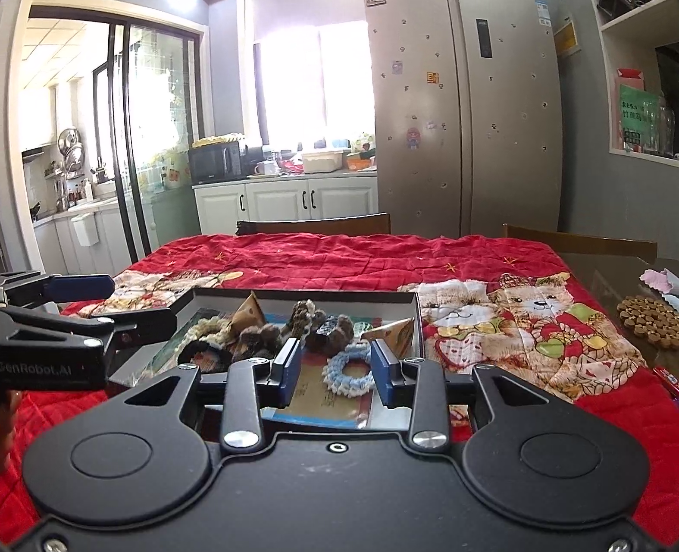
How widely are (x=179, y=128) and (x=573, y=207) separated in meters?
2.625

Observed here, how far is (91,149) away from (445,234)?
3958mm

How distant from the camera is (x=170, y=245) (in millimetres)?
764

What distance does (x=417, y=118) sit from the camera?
50.67 inches

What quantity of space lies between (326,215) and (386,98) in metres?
0.846

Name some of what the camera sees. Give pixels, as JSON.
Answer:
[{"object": "light-blue crocheted ring scrunchie", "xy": [349, 373]}]

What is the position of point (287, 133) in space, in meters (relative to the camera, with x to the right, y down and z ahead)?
(-0.400, -1.091, 2.274)

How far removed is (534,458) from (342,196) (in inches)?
74.86

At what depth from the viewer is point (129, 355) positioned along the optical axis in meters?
0.307

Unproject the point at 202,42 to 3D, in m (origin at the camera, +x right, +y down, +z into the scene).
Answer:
(-1.117, -1.894, 1.924)

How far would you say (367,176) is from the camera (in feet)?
5.915

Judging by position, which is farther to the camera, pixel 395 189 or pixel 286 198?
pixel 286 198

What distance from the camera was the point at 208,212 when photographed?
2160 mm

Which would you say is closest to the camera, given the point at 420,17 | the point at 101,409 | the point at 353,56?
the point at 101,409

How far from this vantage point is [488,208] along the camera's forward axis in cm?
135.8

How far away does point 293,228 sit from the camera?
36.57 inches

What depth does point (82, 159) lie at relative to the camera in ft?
9.115

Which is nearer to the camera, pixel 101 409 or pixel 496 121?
pixel 101 409
